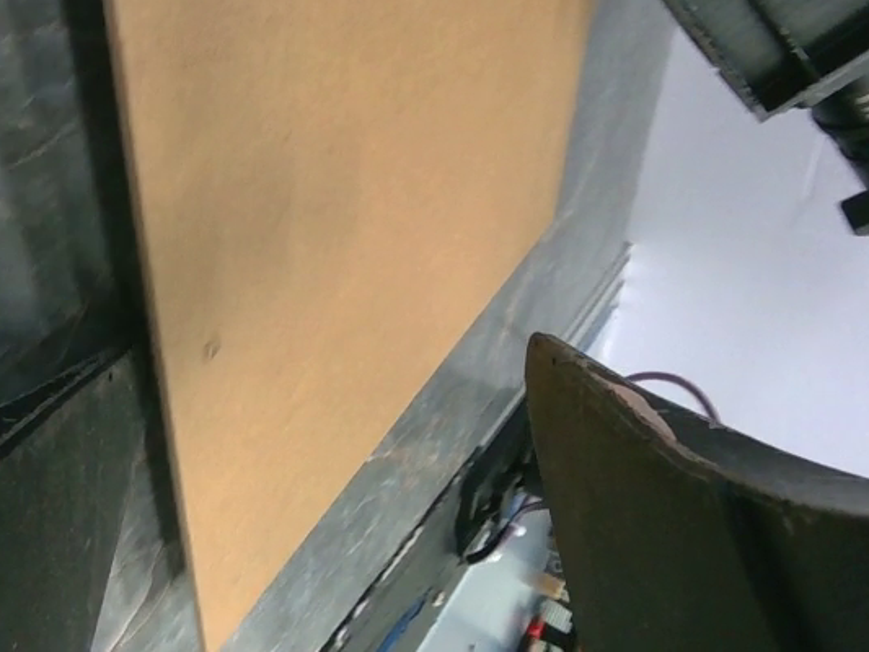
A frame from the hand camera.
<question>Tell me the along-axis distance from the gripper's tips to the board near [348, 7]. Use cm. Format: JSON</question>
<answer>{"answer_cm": 7.3}</answer>
